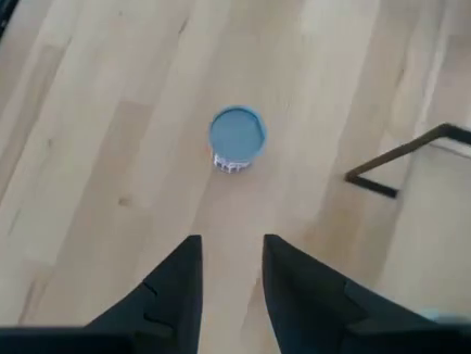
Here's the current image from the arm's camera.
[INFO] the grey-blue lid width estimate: 2.4 inches
